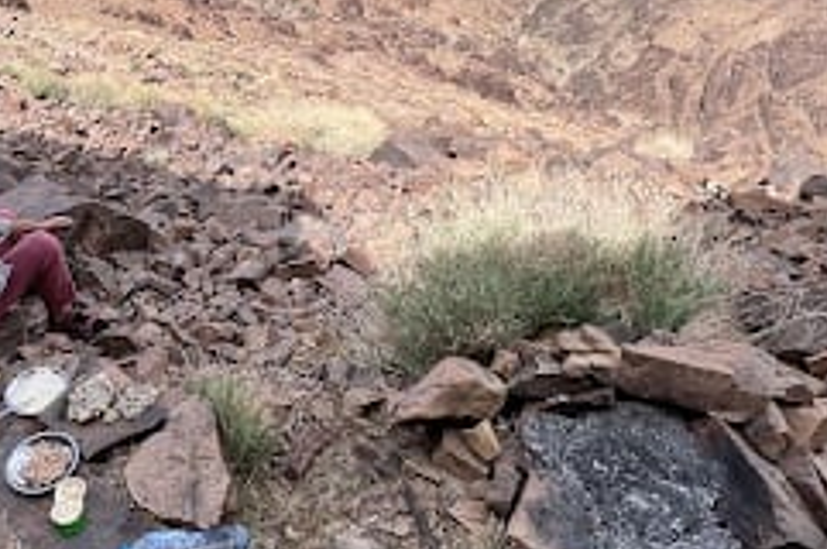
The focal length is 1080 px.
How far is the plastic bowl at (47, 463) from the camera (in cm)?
306.8
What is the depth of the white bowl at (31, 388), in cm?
339.6
